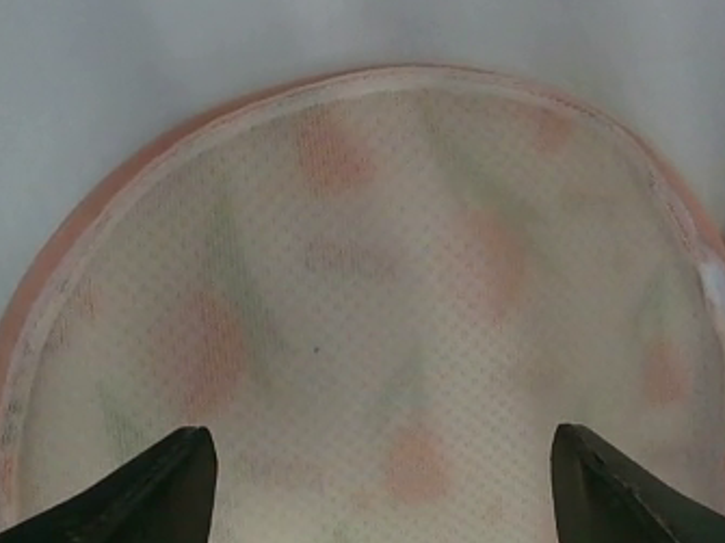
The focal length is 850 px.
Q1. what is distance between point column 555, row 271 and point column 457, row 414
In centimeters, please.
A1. ~4.4 centimeters

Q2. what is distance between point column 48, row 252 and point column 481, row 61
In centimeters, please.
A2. ~11.2 centimeters

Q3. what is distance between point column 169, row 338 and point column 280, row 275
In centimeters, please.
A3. ~2.9 centimeters

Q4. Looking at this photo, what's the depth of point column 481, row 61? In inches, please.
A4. ~8.3 inches

